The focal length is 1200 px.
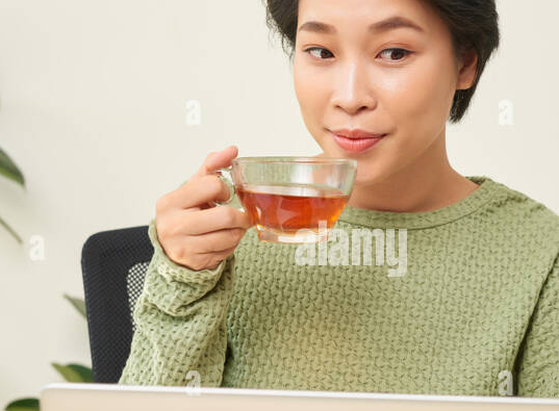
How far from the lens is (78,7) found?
2.98 meters

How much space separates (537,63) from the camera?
2.82 meters

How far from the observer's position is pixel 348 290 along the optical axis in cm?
160

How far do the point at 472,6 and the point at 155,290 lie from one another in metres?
0.55

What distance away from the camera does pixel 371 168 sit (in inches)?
59.6

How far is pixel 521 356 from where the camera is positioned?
5.20ft

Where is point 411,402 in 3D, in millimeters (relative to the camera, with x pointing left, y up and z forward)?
(-95, -141, 847)

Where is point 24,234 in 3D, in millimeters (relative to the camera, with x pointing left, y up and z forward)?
(626, -74, 2995)

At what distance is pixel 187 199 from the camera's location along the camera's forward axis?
1.28 metres

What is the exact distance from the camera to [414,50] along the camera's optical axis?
4.95 feet

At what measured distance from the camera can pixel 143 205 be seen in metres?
2.94

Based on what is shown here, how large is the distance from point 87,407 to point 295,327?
2.42 ft

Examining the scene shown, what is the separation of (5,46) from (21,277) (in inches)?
22.2

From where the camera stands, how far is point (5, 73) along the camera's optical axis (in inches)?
118

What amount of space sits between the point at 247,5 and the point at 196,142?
35 centimetres

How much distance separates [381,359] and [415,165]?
28 centimetres

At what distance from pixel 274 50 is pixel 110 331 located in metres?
1.41

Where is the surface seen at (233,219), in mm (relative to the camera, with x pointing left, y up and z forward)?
(48, -15, 1282)
